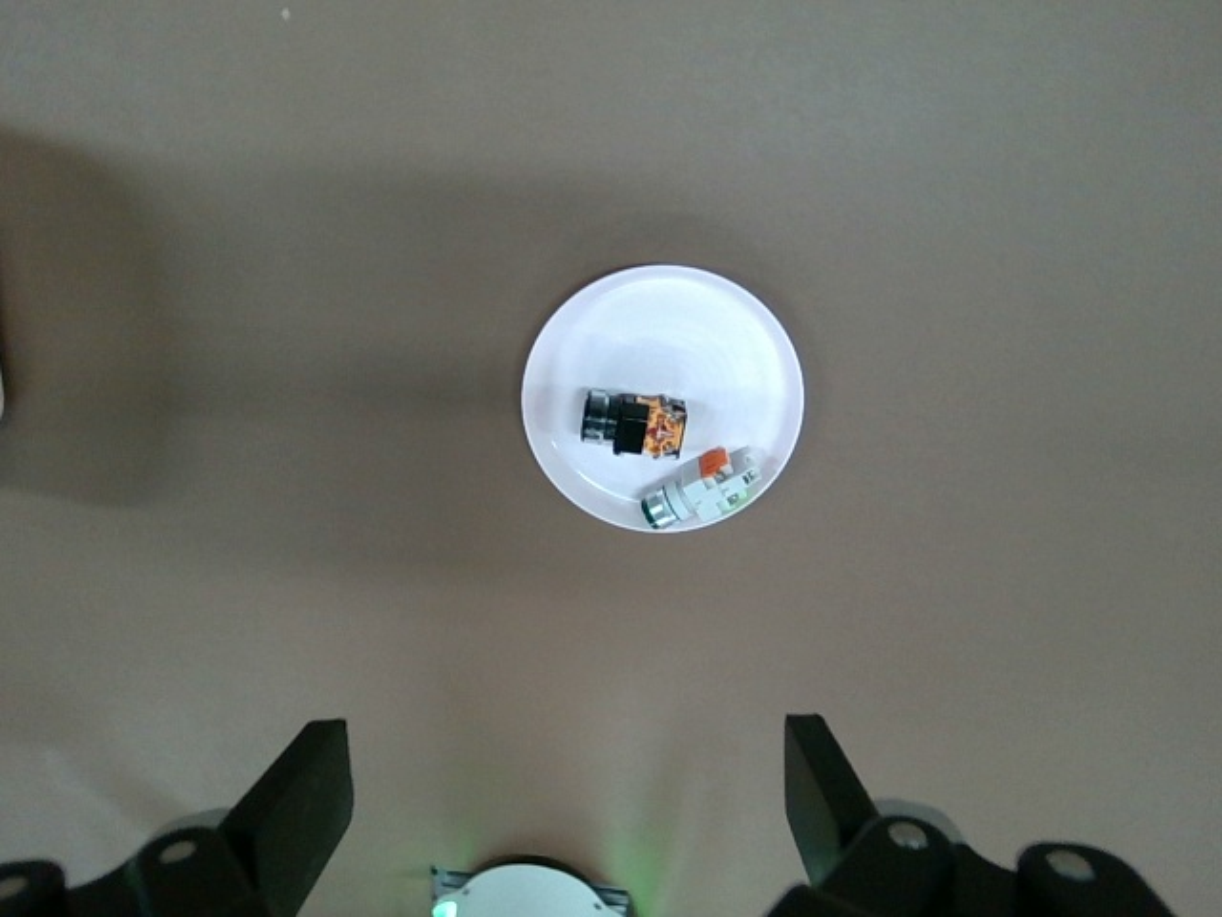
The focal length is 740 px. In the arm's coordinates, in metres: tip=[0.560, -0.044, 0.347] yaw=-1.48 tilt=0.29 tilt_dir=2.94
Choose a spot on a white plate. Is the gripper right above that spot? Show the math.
White plate: at (659, 329)
Spot straight below the gripper: (638, 347)
Offset right in the picture ≈ 0.013 m
Offset up in the picture ≈ 0.013 m
Picture right, in the arm's axes = (cos(yaw), sin(yaw)) = (cos(-1.48), sin(-1.48)) = (0.091, -0.996)
Picture up, in the arm's axes = (-sin(yaw), cos(yaw)) = (0.996, 0.091)
Move = offset right · picture right + offset up · picture up = 0.013 · (0.091, -0.996) + 0.013 · (0.996, 0.091) = (0.014, -0.012) m
Goal = tip + move = (0.560, -0.044) + (0.014, -0.012) = (0.574, -0.056) m
Distance to move = √(0.014² + (-0.012)²) = 0.018 m
Lined up (within 0.02 m)? 0.018 < 0.02, so yes
